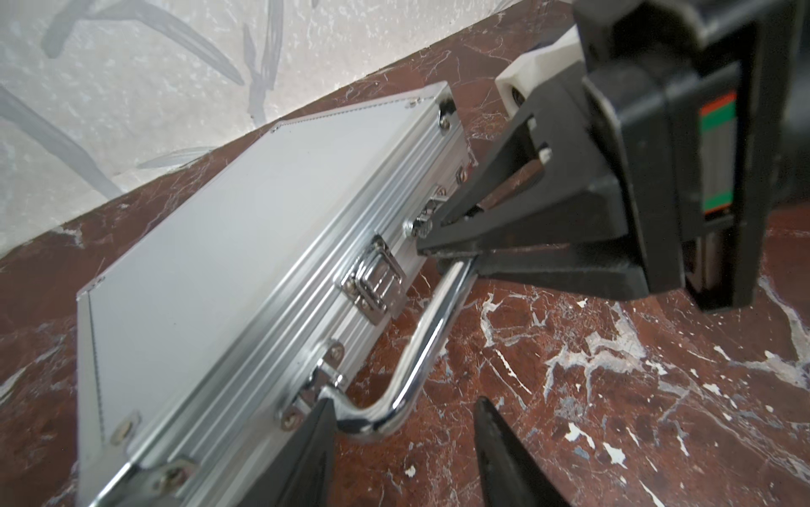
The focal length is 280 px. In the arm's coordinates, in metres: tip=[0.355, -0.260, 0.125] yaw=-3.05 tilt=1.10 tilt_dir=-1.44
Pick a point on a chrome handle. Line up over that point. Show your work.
Chrome handle: pixel (438, 334)
Going straight down, the gripper lands at: (403, 412)
Gap right in the picture ~ 0.013 m
Gap up in the picture ~ 0.024 m
Picture right, in the arm's axes = (cos(yaw), sin(yaw)) = (cos(-3.05), sin(-3.05)) = (-0.996, -0.091)
Picture up, in the arm's axes = (-sin(yaw), cos(yaw)) = (0.091, -0.996)
Move = gap right * picture right + gap up * picture up = 0.013 * (-0.996, -0.091) + 0.024 * (0.091, -0.996) = (-0.011, -0.025) m
New position = tip + move = (0.355, -0.260) + (-0.011, -0.025) = (0.344, -0.285) m
Length of the move = sqrt((-0.011)**2 + (-0.025)**2) = 0.027 m
Lined up before the move (within 0.02 m)? 0.027 >= 0.02, so no
